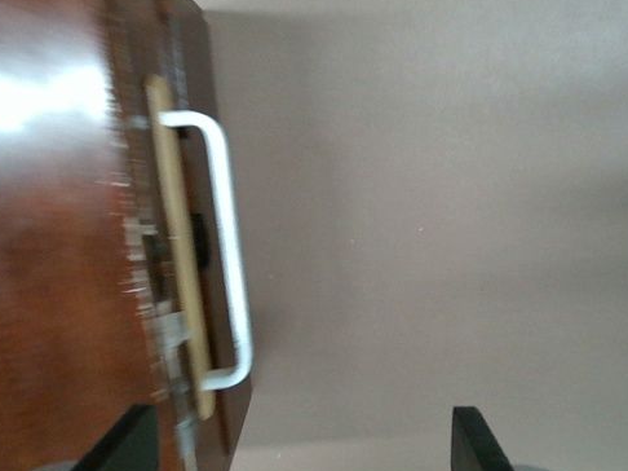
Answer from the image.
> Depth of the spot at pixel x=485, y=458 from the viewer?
Its depth is about 0.118 metres.
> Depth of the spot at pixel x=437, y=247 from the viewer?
Its depth is about 0.447 metres.
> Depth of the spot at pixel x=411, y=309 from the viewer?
Its depth is about 0.459 metres.
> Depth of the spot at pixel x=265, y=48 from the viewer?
Its depth is about 0.422 metres.
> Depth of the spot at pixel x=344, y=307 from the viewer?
Its depth is about 0.462 metres.
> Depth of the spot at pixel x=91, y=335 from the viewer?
Its depth is about 0.247 metres.
